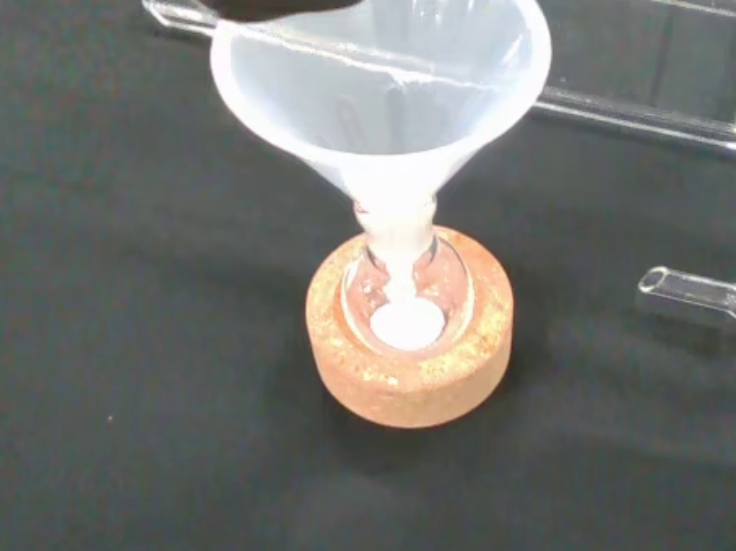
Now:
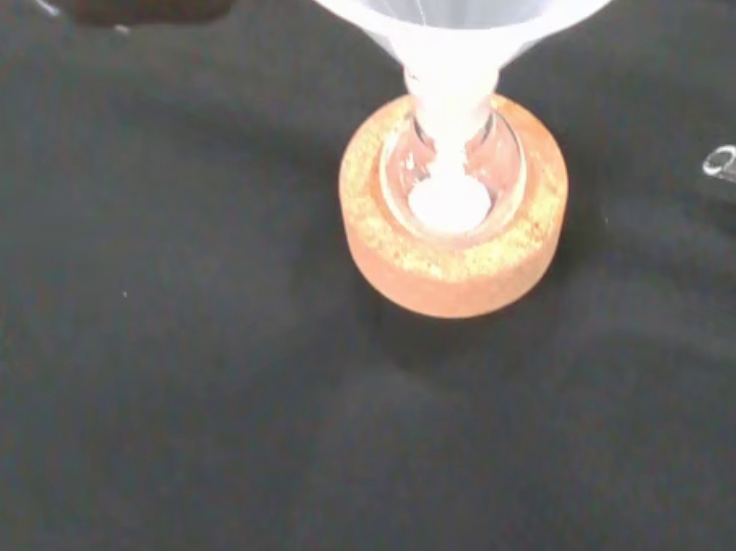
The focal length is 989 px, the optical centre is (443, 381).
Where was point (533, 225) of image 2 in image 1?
[482, 338]
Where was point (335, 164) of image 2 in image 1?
[303, 294]
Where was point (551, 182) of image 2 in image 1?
[497, 301]
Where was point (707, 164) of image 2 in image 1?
[642, 284]
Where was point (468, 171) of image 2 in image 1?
[419, 291]
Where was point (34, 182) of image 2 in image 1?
[30, 322]
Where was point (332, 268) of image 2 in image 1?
[301, 387]
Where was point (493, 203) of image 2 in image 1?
[446, 322]
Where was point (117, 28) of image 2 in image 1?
[110, 188]
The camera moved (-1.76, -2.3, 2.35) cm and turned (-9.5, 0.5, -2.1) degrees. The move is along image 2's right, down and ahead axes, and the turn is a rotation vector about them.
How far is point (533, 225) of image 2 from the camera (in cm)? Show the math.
Same point in image 1: (482, 338)
Lens distortion: small
With the camera's turn undone = (482, 338) rotated by (9.5, -0.5, 2.1) degrees = (479, 172)
Shift in x = 479 − 533 = -54 px
Pixels from centre = 479 − 443 = 36 px
Depth = (focal length × move right − pixels from centre × move ahead) ÷ shift = (989 × (-1.76) − 36 × 2.35) ÷ (-54) = (-1740.64 − 84.6) ÷ (-54) = -1825.24 ÷ (-54) = 33.8 cm
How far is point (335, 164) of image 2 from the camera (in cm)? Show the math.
Same point in image 1: (303, 294)
Lens distortion: small
With the camera's turn undone = (303, 294) rotated by (9.5, -0.5, 2.1) degrees = (296, 119)
Shift in y = 119 − 164 = -45 px
Pixels from centre = 119 − 381 = -262 px
Depth = (focal length × move down − pixels from centre × move ahead) ÷ shift = (989 × (-2.3) − (-262) × 2.35) ÷ (-45) = (-2274.7 − (-615.7)) ÷ (-45) = -1659 ÷ (-45) = 36.9 cm
